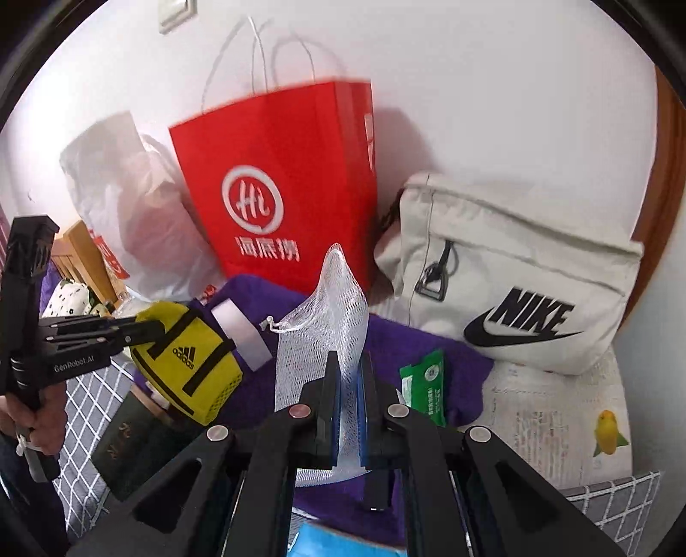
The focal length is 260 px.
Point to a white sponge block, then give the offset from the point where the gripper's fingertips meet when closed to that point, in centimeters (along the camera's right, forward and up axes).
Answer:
(240, 334), offset (-11.5, 13.1, -0.9)

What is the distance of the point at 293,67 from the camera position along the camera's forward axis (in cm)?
25.4

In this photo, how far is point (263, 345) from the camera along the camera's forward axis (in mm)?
274

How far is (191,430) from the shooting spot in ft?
0.656

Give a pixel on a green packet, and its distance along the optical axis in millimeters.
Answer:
[425,386], 238 millimeters

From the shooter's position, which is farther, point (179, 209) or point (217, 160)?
point (179, 209)

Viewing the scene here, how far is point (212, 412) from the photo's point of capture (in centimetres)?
17.5

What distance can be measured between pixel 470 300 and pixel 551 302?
90mm

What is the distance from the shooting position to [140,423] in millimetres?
174

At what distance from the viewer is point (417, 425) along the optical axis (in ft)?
0.222

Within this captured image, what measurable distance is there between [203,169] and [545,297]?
1.318 feet

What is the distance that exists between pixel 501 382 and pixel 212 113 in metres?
0.435

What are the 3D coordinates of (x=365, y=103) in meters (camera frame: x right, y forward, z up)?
(0.019, 0.235, 0.205)

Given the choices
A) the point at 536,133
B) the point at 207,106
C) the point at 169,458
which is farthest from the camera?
the point at 207,106

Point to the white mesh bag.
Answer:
(326, 334)

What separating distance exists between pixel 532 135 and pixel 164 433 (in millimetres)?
546

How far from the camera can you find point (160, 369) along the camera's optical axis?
17.4cm

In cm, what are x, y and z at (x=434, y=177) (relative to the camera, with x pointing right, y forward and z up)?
(8.7, 23.8, 11.4)

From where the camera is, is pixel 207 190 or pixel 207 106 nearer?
pixel 207 190

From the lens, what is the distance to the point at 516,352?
9.50 inches
